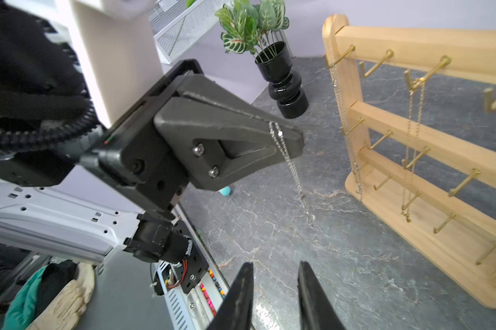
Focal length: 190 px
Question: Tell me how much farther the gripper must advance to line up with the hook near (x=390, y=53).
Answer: Still 4.5in.

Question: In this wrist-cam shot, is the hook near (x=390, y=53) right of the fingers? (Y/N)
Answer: Y

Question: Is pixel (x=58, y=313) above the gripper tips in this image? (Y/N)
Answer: N.

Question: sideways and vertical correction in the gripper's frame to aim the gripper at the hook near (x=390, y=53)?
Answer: It's 3.7in to the right and 3.7in up in the gripper's frame.

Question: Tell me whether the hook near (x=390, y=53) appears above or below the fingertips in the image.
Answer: In the image, the hook near (x=390, y=53) is above the fingertips.

